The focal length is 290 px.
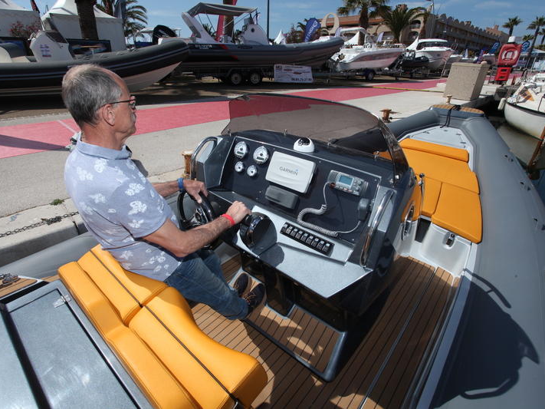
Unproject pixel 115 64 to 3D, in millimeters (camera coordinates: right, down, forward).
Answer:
(-4457, -3954, 8028)

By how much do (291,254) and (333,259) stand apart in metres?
0.25

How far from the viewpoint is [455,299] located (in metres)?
1.93

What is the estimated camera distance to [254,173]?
6.75 ft

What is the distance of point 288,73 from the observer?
13825 mm

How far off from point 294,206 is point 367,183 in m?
0.47

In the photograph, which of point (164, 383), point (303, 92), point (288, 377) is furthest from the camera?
point (303, 92)

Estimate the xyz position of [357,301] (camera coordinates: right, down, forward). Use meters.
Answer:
(0.42, 0.48, 1.43)

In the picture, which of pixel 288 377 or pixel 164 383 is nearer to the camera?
pixel 164 383

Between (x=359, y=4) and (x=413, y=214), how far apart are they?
33.7 metres

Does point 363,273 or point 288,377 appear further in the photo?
point 288,377

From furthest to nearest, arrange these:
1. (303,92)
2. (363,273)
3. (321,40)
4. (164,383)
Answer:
(321,40)
(303,92)
(363,273)
(164,383)

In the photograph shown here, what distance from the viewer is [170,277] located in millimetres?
1418

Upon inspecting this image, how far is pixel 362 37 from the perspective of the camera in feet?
64.0

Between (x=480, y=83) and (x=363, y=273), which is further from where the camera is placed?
(x=480, y=83)

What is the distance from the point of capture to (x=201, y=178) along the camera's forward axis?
2198mm

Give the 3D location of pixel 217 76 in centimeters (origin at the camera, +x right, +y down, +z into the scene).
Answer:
(-245, -566, 1270)

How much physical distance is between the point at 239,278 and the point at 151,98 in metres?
8.68

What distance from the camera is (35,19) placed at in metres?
15.2

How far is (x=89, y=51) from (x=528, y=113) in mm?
14549

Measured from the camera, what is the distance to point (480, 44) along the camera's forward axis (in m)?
58.6

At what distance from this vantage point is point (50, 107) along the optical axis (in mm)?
7433

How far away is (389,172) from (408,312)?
45.7 inches
